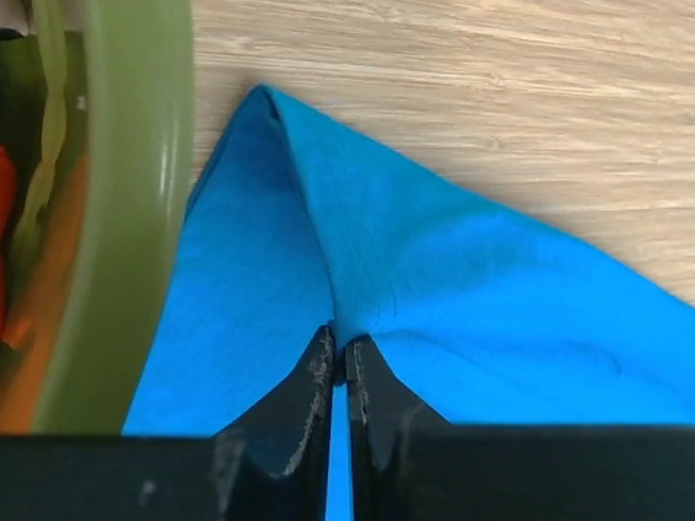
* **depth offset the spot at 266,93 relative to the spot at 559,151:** -7.7 cm.
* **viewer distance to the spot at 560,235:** 29.9 cm.
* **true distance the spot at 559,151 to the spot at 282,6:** 16.0 cm.
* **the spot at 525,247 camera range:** 28.7 cm.
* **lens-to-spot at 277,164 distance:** 22.5 cm.
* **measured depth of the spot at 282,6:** 21.1 cm.
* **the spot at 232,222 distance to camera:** 22.7 cm.
